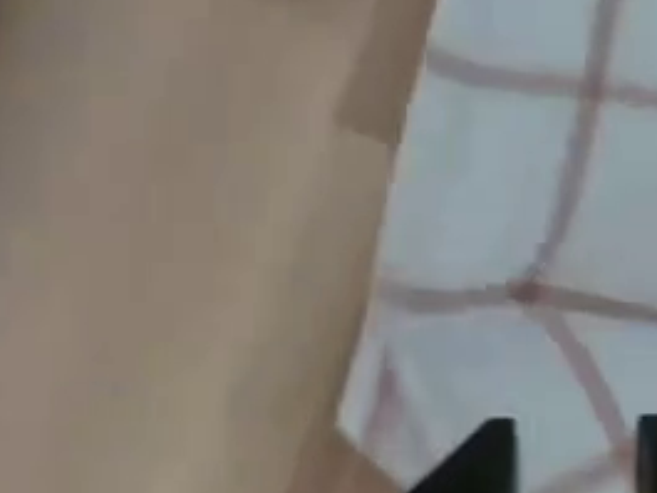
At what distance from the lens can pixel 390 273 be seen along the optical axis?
0.241m

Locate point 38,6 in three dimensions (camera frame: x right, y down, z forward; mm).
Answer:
(-80, -68, 262)

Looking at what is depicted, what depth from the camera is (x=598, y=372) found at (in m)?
0.223

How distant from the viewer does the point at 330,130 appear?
24.8 cm

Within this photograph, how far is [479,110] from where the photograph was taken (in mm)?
241

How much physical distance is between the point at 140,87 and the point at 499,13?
10.8cm

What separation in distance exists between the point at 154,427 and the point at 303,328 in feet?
0.164

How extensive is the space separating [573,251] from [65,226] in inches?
5.84

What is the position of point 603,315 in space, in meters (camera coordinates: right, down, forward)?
(0.081, 0.020, 0.226)

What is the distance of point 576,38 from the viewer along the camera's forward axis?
0.240m

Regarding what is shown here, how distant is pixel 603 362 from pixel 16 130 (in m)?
0.183

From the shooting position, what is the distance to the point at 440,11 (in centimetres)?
24.7

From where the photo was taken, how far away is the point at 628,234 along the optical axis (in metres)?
0.230

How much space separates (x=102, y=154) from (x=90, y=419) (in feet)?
0.252

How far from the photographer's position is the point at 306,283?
0.802 feet

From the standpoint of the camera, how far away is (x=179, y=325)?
24.5cm

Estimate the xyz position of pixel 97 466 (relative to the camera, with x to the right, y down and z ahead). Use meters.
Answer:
(-0.063, 0.063, 0.242)

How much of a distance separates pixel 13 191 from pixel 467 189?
0.131 metres
